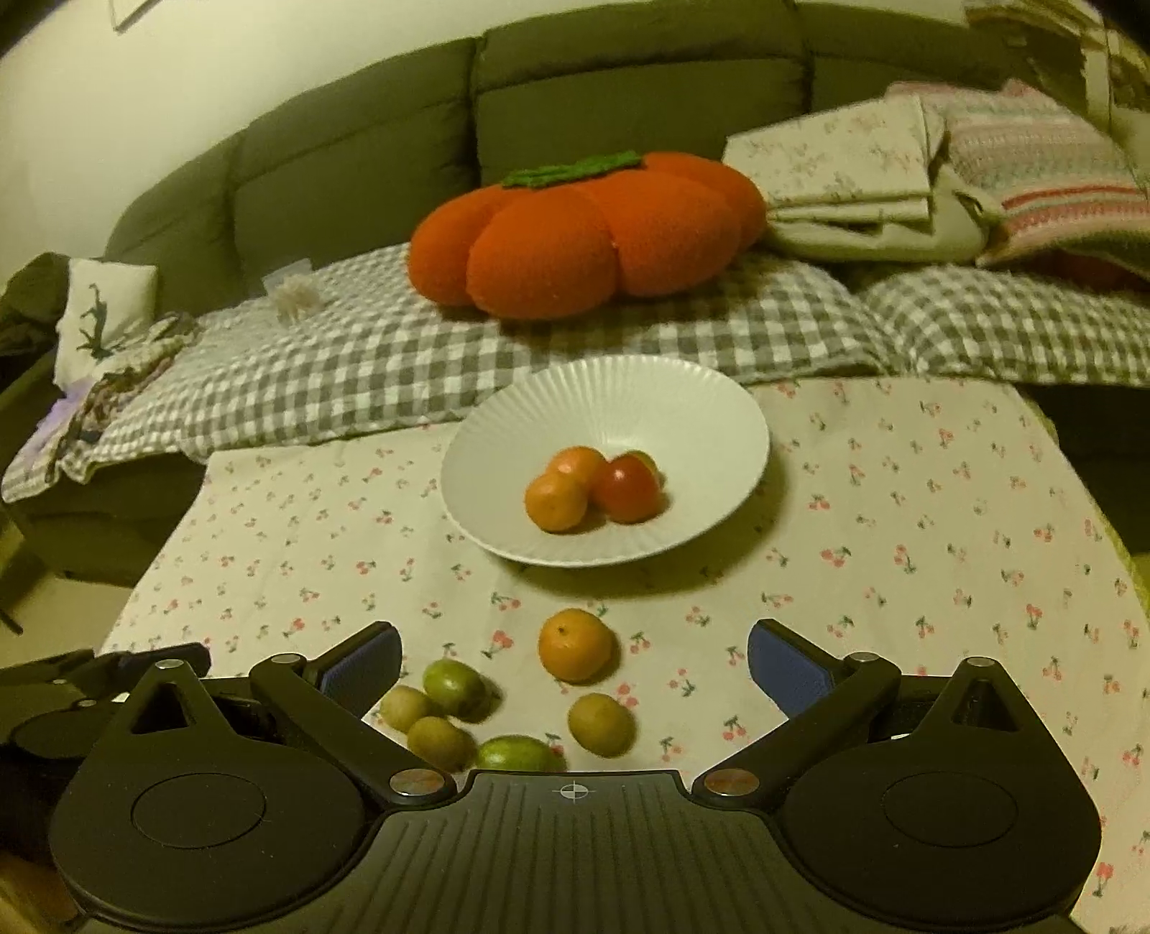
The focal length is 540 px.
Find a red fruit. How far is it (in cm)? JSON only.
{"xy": [627, 489], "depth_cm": 30.2}
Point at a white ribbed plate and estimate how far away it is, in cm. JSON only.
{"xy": [612, 396], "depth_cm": 40.2}
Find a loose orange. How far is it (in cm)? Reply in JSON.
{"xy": [576, 645], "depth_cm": 24.9}
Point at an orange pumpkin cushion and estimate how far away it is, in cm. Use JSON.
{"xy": [583, 230], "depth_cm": 38.8}
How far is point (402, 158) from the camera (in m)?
0.794
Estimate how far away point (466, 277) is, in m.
0.424
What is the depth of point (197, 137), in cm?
89.6
